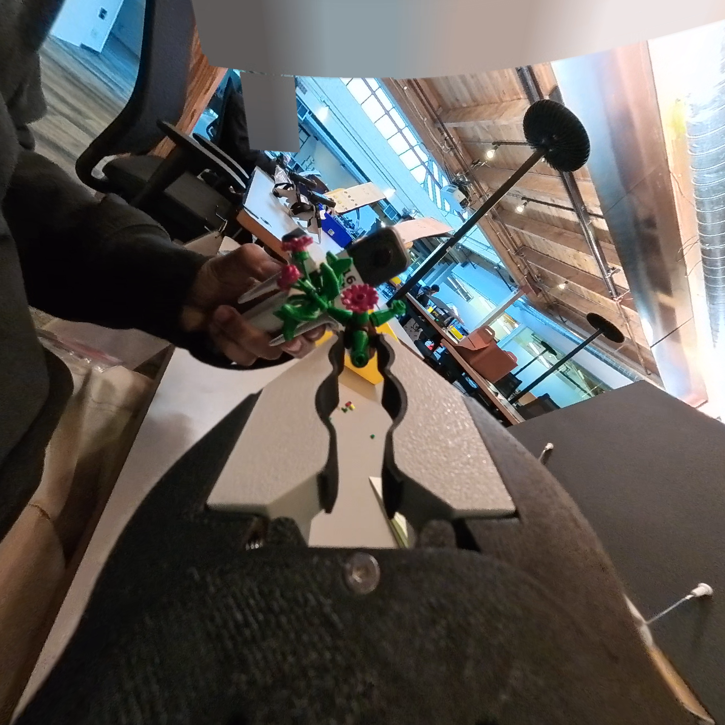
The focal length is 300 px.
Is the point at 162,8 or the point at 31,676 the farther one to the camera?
the point at 162,8

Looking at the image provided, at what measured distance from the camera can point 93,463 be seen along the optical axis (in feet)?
0.777

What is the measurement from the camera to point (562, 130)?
1.492 meters

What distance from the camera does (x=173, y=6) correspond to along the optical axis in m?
0.825

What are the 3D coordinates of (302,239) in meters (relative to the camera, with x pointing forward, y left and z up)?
(0.136, 0.027, 0.055)

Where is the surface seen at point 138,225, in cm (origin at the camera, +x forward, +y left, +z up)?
(25.3, 18.6, 11.4)

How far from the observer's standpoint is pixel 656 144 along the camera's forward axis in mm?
2287

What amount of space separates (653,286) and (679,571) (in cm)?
403.7

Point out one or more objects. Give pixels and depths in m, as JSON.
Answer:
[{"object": "black board", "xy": [627, 471], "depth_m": 0.467}, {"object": "pink flower", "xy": [358, 298], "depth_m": 0.125}]

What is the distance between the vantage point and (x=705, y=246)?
241.3 centimetres

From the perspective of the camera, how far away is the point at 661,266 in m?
3.019

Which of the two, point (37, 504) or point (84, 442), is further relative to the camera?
point (84, 442)

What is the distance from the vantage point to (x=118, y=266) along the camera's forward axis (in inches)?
9.41

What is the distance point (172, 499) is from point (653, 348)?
5432 mm

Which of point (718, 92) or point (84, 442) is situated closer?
point (84, 442)

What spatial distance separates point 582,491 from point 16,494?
615 mm

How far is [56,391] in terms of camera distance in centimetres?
18.8

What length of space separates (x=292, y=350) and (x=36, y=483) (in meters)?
0.164
